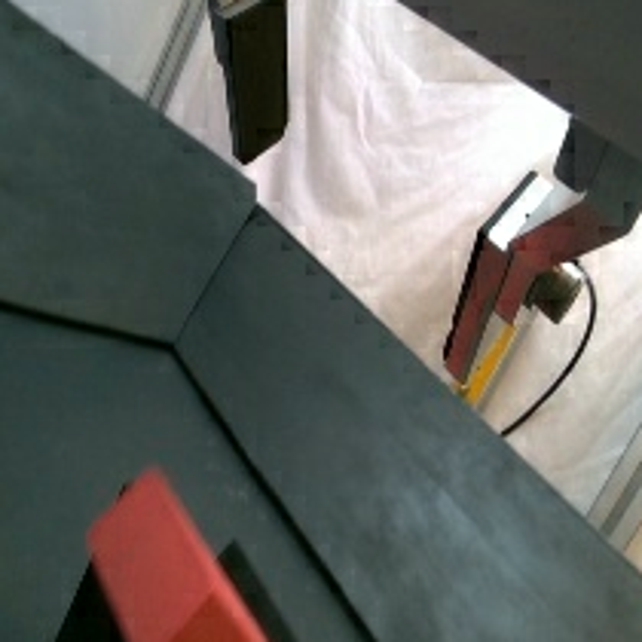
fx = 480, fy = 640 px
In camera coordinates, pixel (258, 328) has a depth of 552mm.
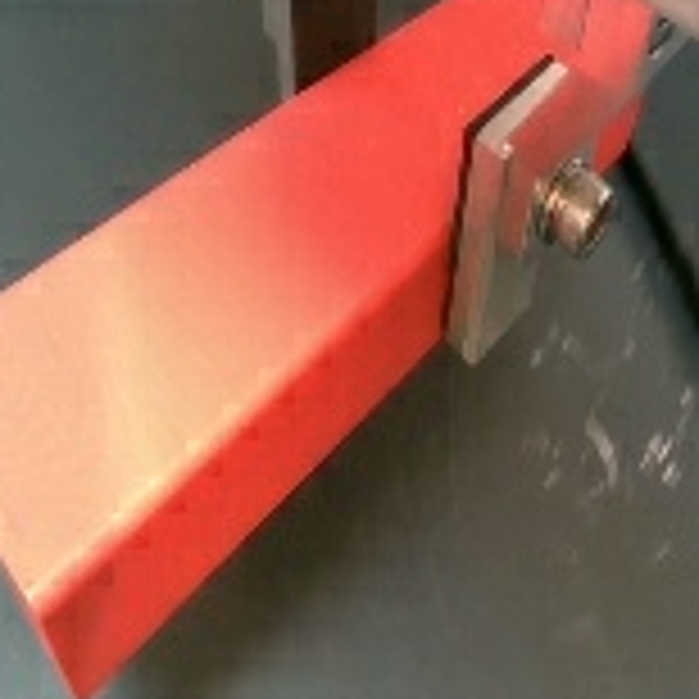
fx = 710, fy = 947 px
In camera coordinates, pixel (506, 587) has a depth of 158mm.
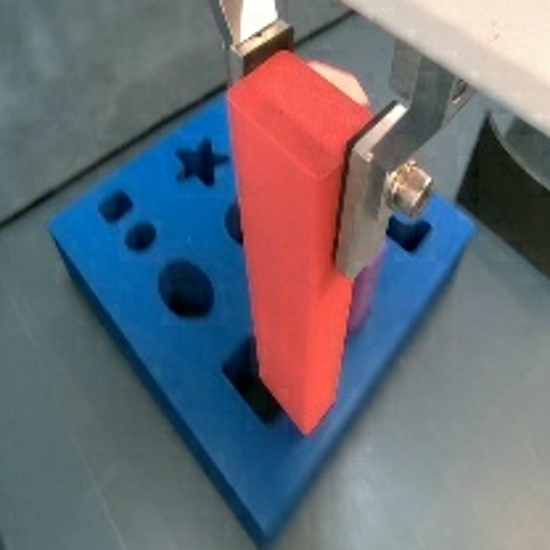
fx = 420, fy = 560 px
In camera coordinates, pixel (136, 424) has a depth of 285mm.
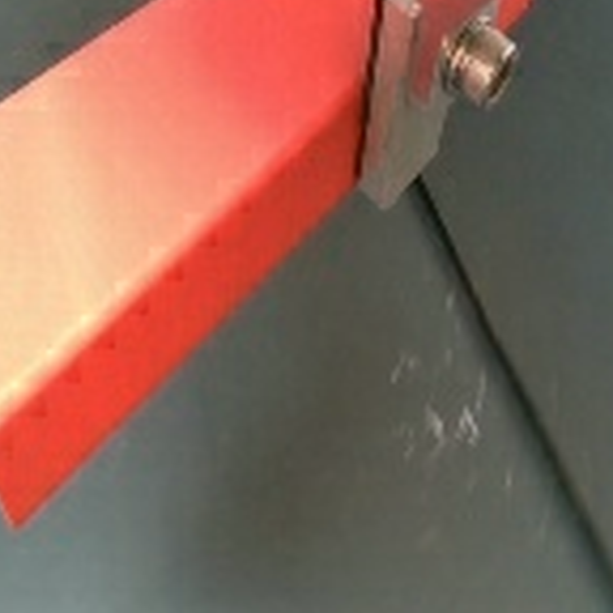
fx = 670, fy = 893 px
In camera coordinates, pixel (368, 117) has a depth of 122mm.
